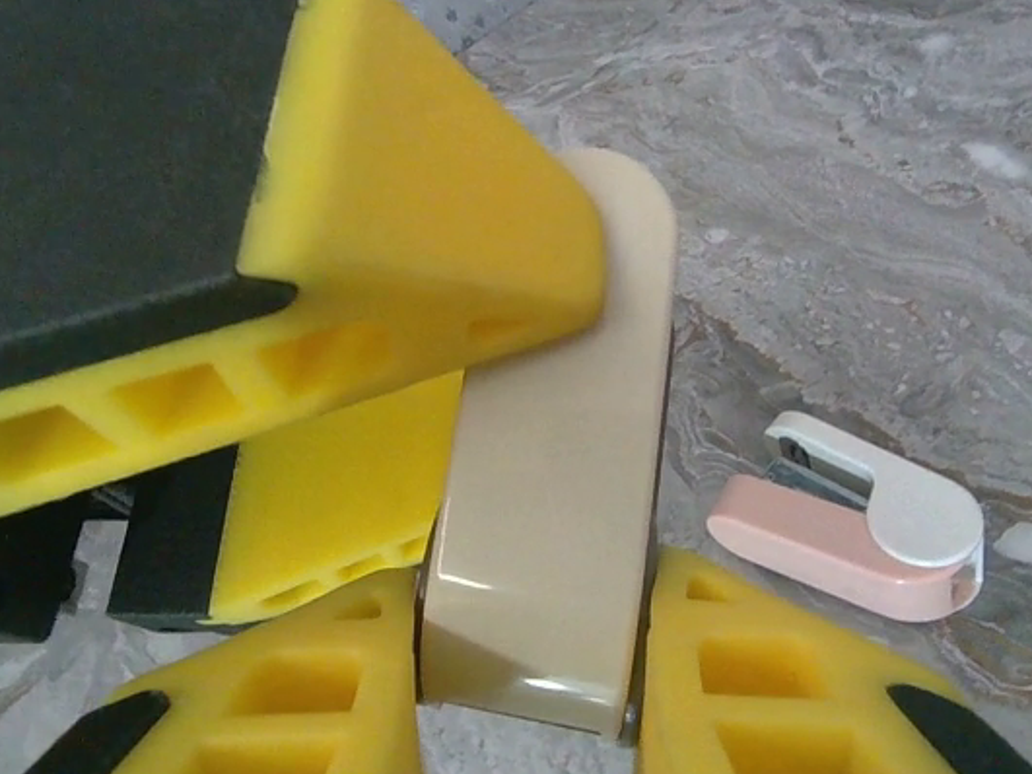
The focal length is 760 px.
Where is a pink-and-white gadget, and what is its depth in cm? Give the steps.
Pixel: (854, 522)
Edge pixels: (826, 592), (889, 452)
Size in the image = sqrt((889 - 826)^2 + (592 - 452)^2) = 154 px
Real size: about 4.1 cm
Depth = focal length * real size / size in the image = 760 * 4.1 / 154 = 20.2 cm
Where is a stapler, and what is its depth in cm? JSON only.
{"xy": [549, 473], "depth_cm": 7.7}
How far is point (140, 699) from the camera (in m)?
0.06
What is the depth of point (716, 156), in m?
0.39
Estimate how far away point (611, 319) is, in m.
0.08
